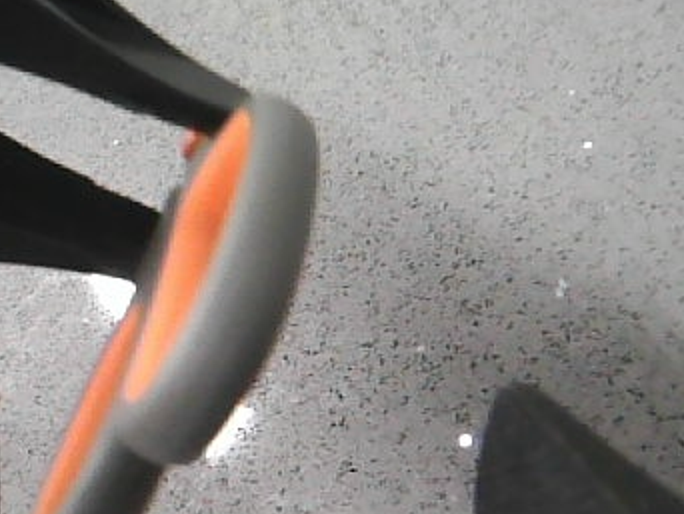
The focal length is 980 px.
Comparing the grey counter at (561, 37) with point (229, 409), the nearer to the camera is point (229, 409).
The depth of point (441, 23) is 0.501 m.
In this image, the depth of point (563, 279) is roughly 0.388 m.
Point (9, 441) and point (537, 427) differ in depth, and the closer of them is point (537, 427).
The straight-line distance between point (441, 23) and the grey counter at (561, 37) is 0.070 m.
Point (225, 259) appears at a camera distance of 0.117 m.
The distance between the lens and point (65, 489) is 0.131 m.
